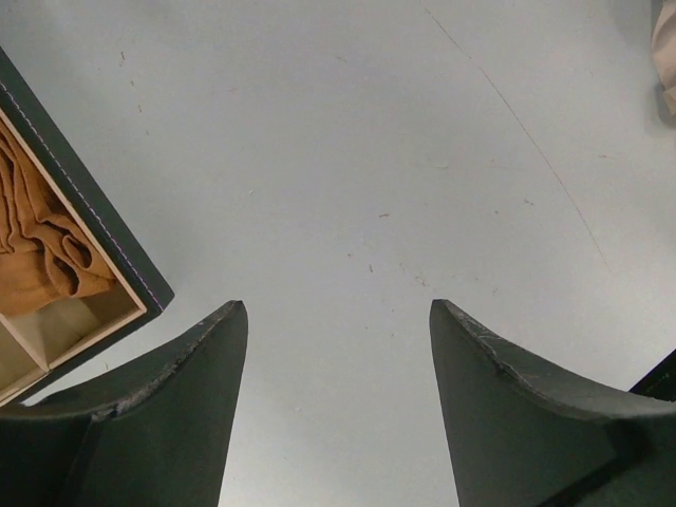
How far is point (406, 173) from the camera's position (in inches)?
12.28

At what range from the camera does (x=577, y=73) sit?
1.075ft

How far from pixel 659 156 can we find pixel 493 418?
1.176 ft

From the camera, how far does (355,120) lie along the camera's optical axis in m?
0.301

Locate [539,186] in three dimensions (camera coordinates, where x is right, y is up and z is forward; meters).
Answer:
(0.148, 0.049, 0.332)

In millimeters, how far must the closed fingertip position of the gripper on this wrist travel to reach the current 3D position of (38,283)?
169

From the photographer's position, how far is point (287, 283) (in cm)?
30.5

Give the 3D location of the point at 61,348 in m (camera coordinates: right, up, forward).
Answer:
(-0.156, -0.053, 0.256)

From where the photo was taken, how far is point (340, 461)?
1.073ft

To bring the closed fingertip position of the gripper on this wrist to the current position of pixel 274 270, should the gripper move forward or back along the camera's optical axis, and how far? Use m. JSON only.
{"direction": "forward", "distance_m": 0.153}

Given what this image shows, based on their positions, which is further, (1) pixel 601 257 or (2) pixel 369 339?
(1) pixel 601 257

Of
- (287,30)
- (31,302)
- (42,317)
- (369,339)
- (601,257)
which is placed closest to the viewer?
(31,302)

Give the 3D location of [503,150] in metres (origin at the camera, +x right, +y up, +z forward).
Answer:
(0.118, 0.074, 0.324)

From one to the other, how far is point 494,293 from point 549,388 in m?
0.270

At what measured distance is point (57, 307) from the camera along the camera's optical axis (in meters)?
0.273

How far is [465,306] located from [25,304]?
271 millimetres

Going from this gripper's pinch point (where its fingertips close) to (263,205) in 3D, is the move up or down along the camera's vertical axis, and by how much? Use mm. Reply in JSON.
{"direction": "up", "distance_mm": 50}

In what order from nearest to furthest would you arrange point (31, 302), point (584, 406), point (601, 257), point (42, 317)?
point (584, 406) → point (31, 302) → point (42, 317) → point (601, 257)

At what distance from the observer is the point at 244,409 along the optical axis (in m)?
0.310

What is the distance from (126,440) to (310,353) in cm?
25.1

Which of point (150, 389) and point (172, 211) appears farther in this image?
point (172, 211)

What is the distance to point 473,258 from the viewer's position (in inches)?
12.93

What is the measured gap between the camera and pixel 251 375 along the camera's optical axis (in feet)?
1.010

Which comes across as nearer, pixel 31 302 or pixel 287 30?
pixel 31 302

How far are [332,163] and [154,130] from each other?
0.368ft

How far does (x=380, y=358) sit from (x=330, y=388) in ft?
0.136

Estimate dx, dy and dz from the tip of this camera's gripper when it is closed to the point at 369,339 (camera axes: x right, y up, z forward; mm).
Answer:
(22, -41, 171)
